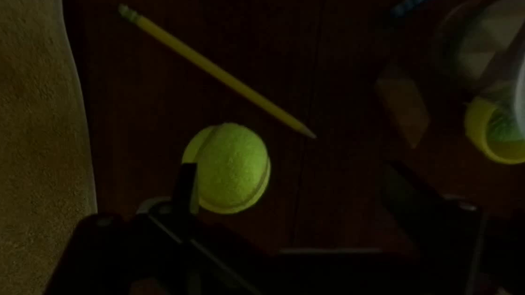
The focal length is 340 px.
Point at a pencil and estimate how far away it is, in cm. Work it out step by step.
Position in the image: (216, 72)
Endpoints: (118, 6), (316, 138)
Span in the image = √((316 - 118)² + (138 - 6)²) = 238 px
Real span ≈ 17.9 cm
Depth = focal length × real span / span in the image = 340 × 17.9 / 238 = 25.6 cm
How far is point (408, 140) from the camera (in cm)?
25.9
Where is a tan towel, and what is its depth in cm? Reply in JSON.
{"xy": [5, 145], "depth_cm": 26.7}
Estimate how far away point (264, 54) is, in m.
0.256
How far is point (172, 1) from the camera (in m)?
0.243
